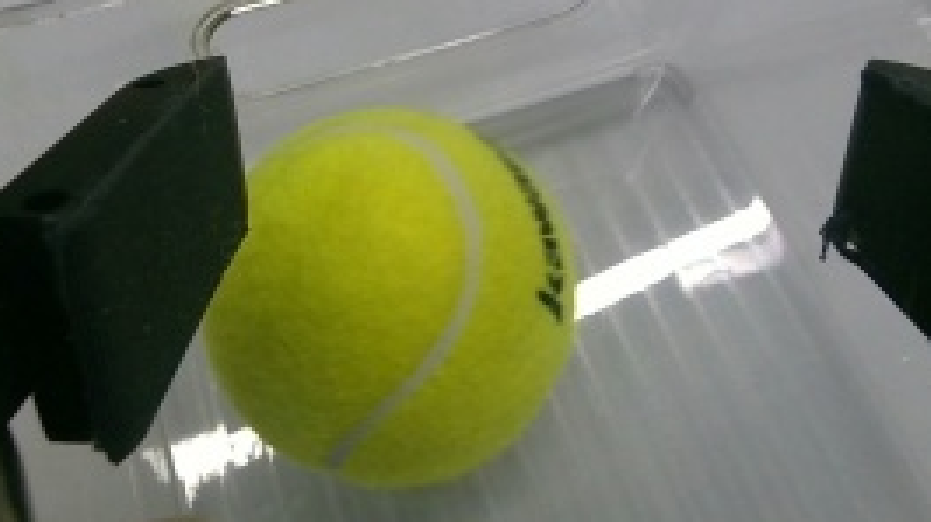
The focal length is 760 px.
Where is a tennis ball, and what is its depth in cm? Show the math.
Pixel: (393, 320)
Edges: (344, 478), (453, 123)
Size in pixels = sqrt((453 - 344)**2 + (478 - 123)**2) = 371 px
Physical size ~ 6.2 cm
Distance from the camera = focal length * physical size / size in pixels = 760 * 6.2 / 371 = 12.7 cm
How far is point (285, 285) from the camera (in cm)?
12.0
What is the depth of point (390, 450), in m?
0.12
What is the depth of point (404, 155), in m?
0.13
